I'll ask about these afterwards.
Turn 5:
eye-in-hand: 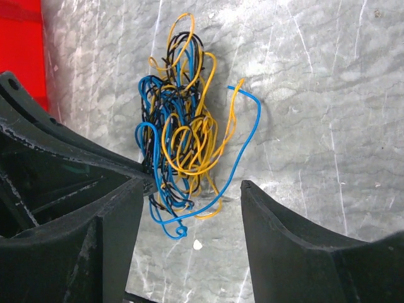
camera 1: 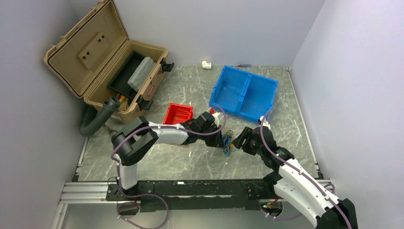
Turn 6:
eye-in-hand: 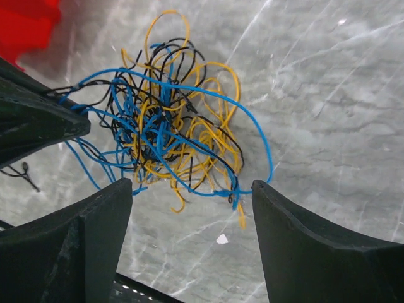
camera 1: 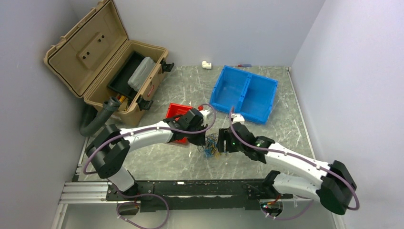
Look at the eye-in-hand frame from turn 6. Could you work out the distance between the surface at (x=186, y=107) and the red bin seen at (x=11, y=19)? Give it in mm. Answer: Measured in 3D, the distance from the surface at (x=186, y=107) to the red bin seen at (x=11, y=19) is 146 mm.
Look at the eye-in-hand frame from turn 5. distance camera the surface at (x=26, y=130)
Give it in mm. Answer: The camera sees the surface at (x=26, y=130) at a depth of 152 mm.
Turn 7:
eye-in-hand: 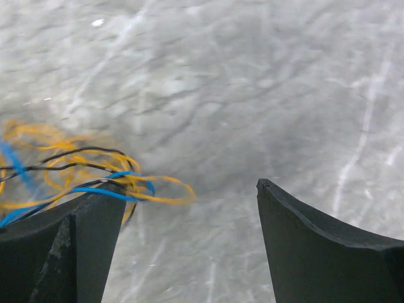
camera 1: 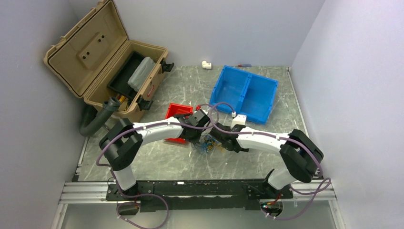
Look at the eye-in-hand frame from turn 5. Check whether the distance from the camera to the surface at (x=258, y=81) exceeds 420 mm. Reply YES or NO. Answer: NO
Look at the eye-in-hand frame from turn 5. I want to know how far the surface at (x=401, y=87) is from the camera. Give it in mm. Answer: The surface at (x=401, y=87) has a depth from the camera of 142 mm.
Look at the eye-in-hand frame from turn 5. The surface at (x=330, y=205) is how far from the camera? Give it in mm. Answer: The surface at (x=330, y=205) sits 171 mm from the camera.
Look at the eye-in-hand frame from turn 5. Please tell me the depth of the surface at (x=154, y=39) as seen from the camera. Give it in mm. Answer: From where the picture was taken, the surface at (x=154, y=39) is about 223 mm away.
